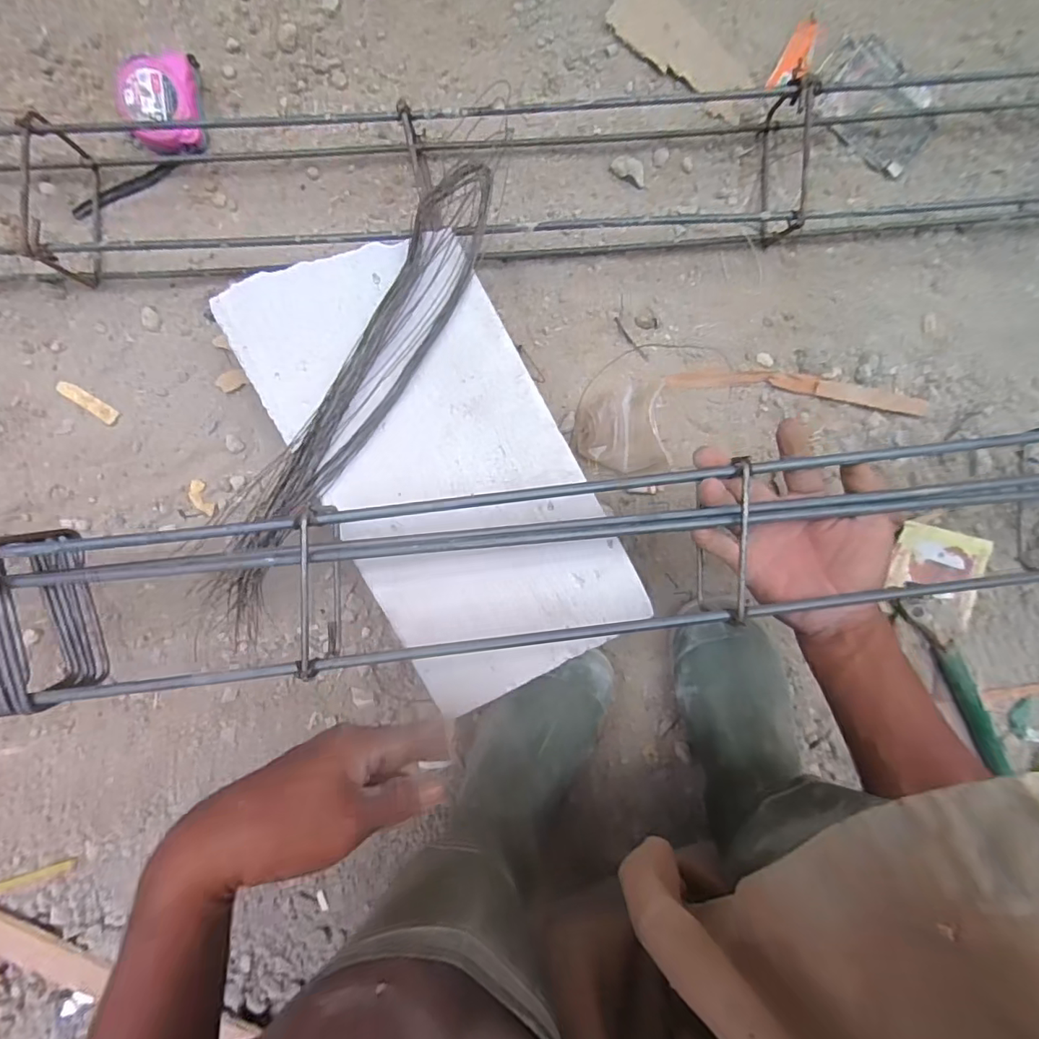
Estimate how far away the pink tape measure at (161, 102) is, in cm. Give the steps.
Edges: (165, 52), (164, 155)
True size ~ 9.0 cm
Size in pixels = sqrt((165 - 164)**2 + (155 - 52)**2) = 103 px
Focal length ~ 530 px
Distance = focal length * true size / size in pixels = 530 * 9.0 / 103 = 46.3 cm
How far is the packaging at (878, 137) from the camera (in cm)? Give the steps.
Edges: (828, 56), (920, 149)
True size ~ 12.3 cm
Size in pixels = sqrt((920 - 828)**2 + (149 - 56)**2) = 131 px
Distance = focal length * true size / size in pixels = 530 * 12.3 / 131 = 49.8 cm
